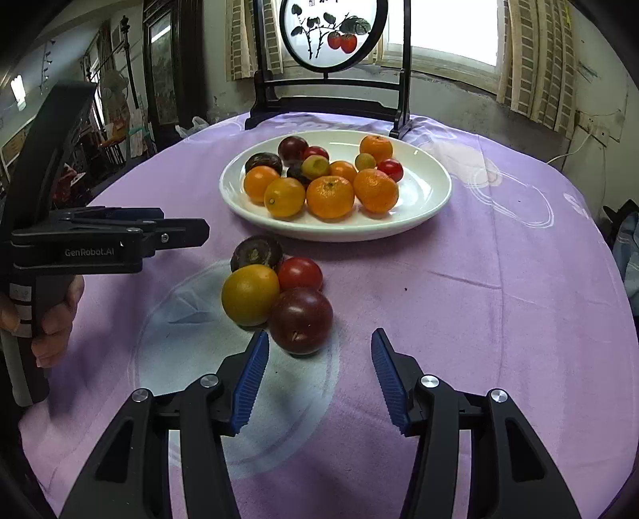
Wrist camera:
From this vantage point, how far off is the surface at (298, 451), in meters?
0.106 meters
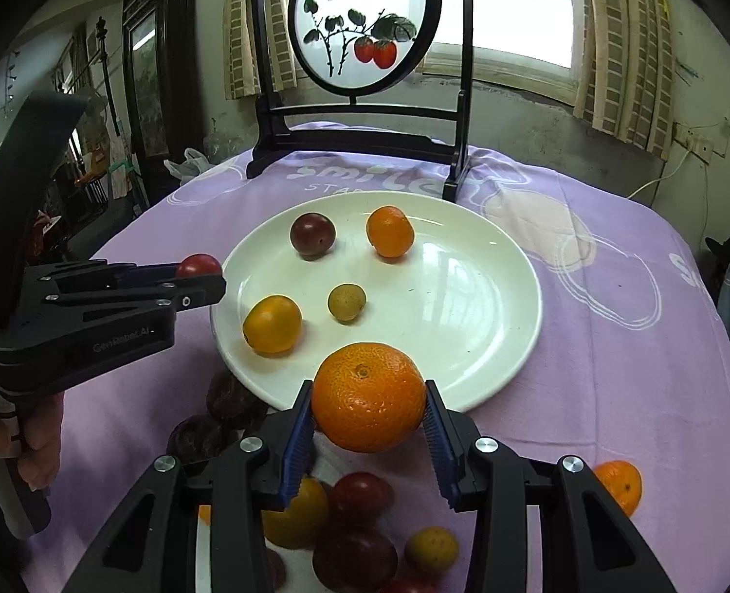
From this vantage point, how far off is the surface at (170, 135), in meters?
1.097 meters
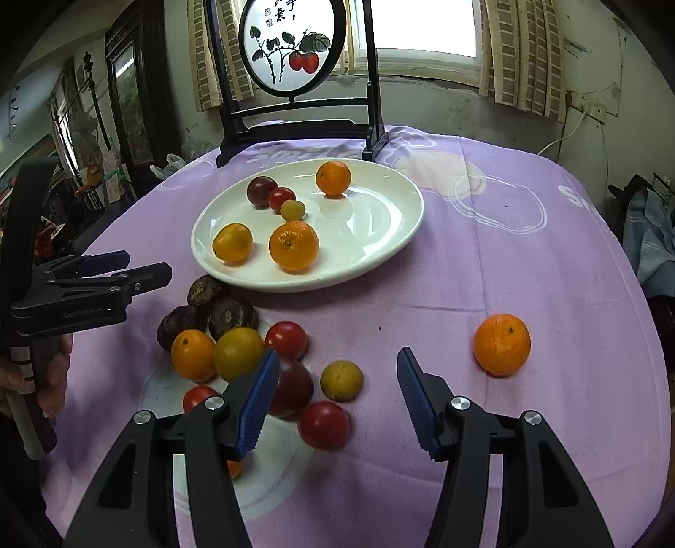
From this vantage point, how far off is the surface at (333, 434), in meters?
0.124 meters
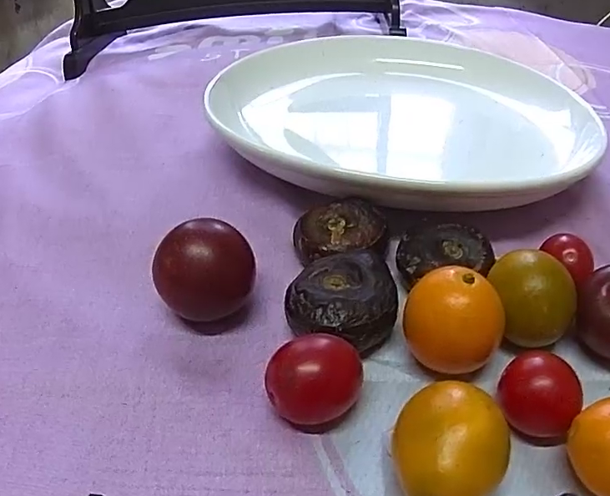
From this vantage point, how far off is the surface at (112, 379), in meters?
0.184 meters
